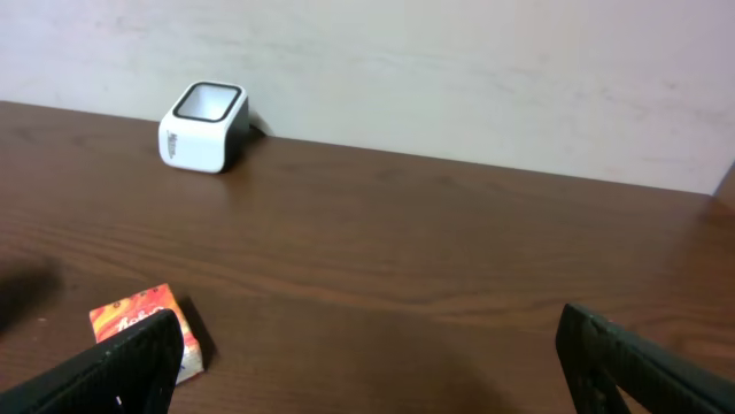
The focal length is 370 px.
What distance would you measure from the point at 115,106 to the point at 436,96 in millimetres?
522

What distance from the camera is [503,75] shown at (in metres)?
0.542

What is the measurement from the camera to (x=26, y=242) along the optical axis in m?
0.343

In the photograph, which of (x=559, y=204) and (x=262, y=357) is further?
(x=559, y=204)

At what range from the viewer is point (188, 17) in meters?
0.530

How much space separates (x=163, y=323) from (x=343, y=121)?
533mm

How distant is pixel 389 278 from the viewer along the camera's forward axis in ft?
1.169

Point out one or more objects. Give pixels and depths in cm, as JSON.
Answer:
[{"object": "orange box", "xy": [133, 308], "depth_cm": 25.5}, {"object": "white scanner", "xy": [203, 127], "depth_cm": 46.0}]

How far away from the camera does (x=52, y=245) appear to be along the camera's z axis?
1.123 ft

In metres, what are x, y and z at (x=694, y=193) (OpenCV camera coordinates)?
(0.543, -0.019, 0.606)

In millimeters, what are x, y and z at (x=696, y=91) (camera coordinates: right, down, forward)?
(480, -165, 533)

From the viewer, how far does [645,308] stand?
357 mm

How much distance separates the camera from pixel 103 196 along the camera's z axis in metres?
0.420

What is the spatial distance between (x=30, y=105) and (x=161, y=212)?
434 mm

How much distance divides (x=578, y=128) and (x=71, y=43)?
2.579ft

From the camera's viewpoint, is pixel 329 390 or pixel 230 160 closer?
pixel 329 390

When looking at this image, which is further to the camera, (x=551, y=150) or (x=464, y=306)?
(x=551, y=150)

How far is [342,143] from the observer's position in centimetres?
61.3
